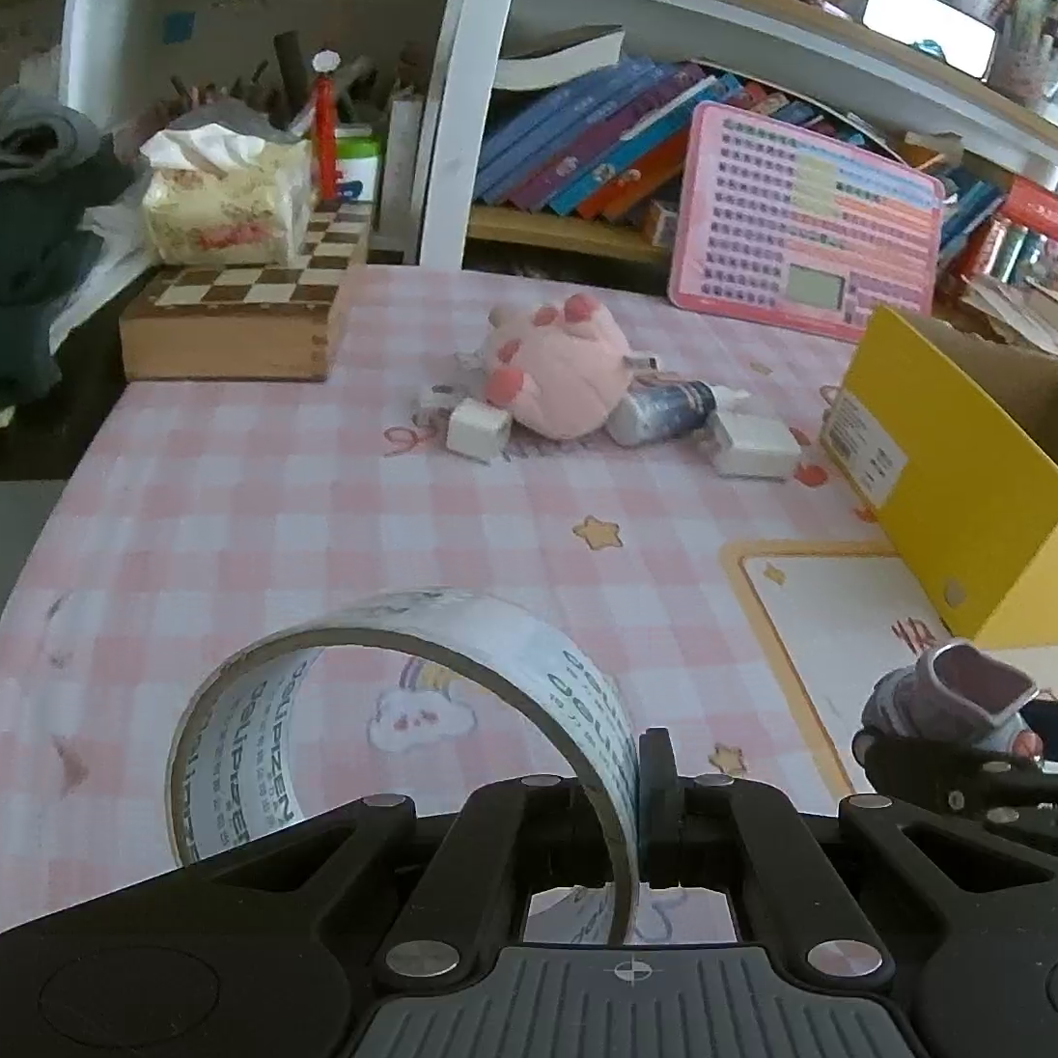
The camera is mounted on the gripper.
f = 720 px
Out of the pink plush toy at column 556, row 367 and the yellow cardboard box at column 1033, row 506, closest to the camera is the yellow cardboard box.
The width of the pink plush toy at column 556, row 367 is 80 mm.
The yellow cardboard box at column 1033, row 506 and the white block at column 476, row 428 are 302 mm apart.
